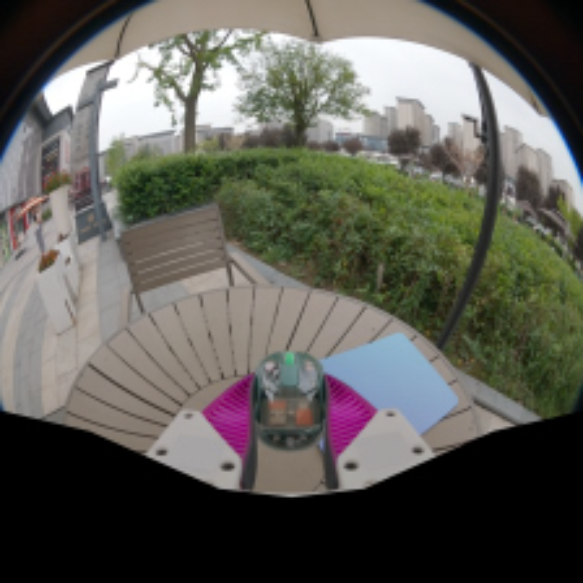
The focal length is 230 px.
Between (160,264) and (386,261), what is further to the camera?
(386,261)

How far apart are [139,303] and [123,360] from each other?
1.960 feet

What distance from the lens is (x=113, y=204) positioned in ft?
12.253

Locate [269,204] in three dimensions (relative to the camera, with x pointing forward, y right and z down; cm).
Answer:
(223.2, -23.2, -89.2)

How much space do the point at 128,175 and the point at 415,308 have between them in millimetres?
3480

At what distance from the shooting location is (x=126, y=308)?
0.696 m

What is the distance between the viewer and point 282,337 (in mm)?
449

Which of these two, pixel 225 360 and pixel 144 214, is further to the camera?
pixel 144 214

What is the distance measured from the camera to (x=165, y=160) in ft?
7.888

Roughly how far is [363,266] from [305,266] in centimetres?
58.9

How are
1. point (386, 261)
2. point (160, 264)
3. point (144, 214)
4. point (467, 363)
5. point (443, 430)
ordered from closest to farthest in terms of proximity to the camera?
point (443, 430)
point (160, 264)
point (467, 363)
point (386, 261)
point (144, 214)

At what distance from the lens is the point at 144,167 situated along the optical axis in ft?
7.234

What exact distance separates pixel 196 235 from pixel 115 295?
64.64 inches

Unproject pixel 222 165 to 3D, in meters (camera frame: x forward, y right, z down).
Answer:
(3.018, -1.070, -1.936)

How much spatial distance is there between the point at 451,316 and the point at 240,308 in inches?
29.76

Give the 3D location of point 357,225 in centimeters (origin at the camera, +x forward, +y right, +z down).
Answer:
(171.9, 52.7, -52.4)

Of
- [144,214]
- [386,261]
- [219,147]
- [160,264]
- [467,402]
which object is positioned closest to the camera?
[467,402]

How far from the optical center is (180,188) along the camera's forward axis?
8.963 ft

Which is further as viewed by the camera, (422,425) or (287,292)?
(287,292)

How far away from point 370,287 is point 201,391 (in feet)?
5.040

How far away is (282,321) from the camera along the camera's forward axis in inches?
19.26

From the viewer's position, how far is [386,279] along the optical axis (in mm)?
1567

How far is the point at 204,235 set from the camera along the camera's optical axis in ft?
3.132
